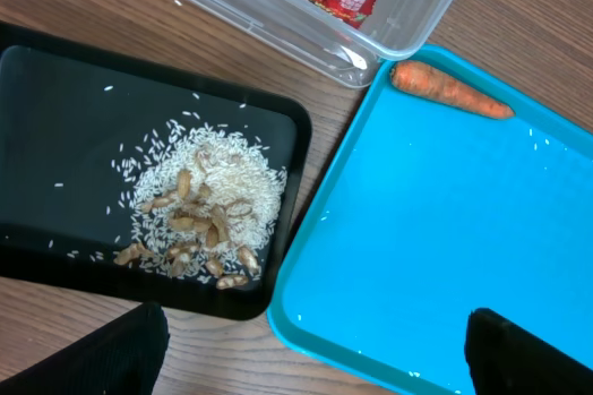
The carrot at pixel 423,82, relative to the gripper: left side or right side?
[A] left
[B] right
[B]
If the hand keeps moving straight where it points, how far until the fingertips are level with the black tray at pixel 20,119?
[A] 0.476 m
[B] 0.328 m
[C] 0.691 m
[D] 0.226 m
[D]
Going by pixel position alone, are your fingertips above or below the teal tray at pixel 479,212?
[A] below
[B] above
[A]
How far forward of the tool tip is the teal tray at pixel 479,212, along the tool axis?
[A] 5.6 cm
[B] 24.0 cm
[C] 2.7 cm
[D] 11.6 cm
[B]
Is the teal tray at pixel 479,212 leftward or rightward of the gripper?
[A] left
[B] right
[B]
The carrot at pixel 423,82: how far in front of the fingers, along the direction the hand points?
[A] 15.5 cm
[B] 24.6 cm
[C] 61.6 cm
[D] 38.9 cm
[B]
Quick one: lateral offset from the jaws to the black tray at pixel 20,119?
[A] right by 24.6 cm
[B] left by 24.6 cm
[B]
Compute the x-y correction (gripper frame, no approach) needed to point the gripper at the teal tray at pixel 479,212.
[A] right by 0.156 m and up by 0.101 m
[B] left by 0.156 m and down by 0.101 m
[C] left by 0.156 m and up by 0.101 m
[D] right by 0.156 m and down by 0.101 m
[D]
